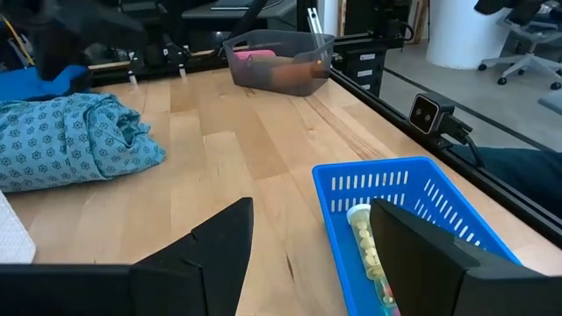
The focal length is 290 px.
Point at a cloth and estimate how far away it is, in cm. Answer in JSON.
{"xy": [75, 140], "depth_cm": 33.1}
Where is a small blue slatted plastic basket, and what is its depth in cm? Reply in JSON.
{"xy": [407, 181], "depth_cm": 29.4}
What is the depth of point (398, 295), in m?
0.09
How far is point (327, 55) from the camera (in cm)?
59.9
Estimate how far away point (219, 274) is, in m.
0.07
